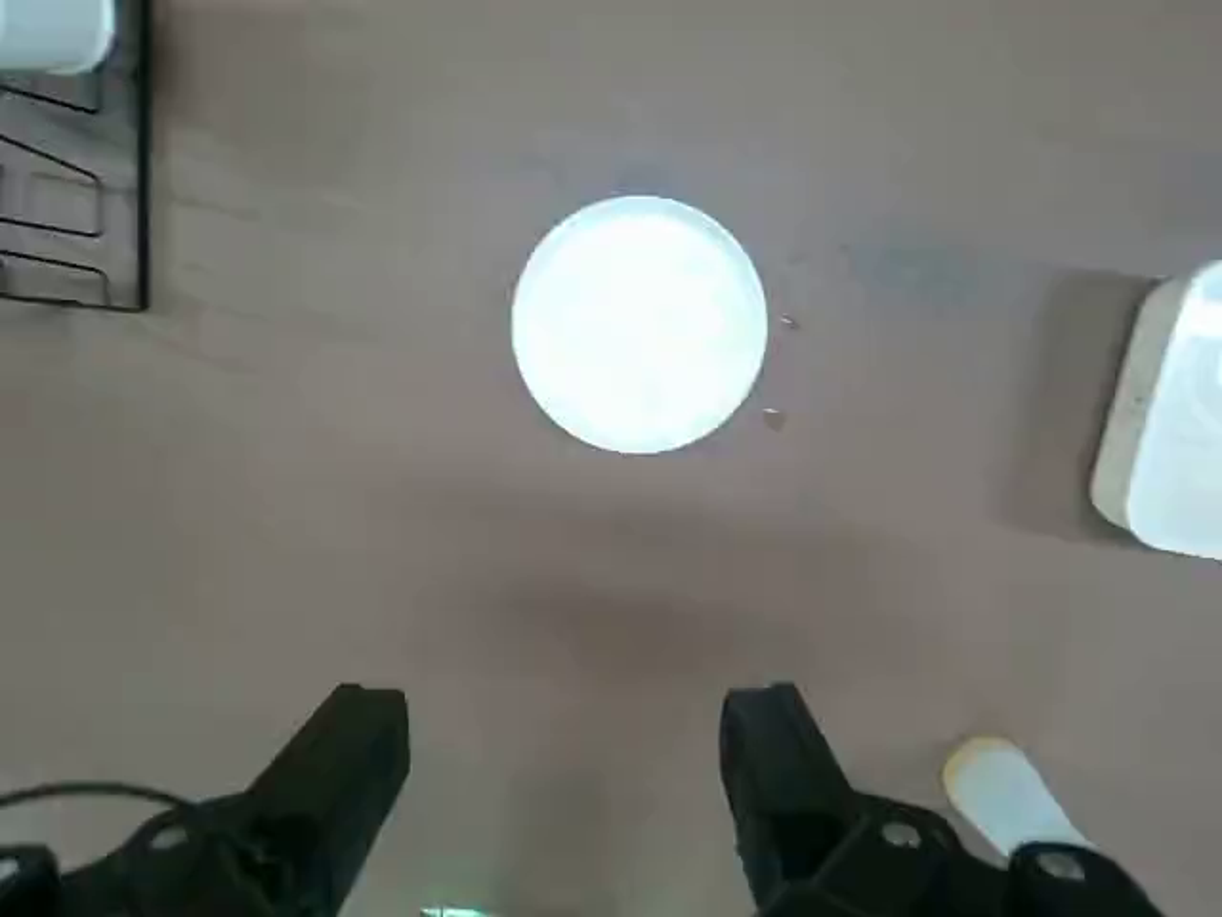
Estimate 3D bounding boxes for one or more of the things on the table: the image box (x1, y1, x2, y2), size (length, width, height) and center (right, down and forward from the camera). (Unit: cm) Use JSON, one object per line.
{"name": "white round lid", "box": [512, 197, 768, 455], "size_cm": [17.9, 17.8, 1.9], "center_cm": [2.1, -9.6, 54.9]}

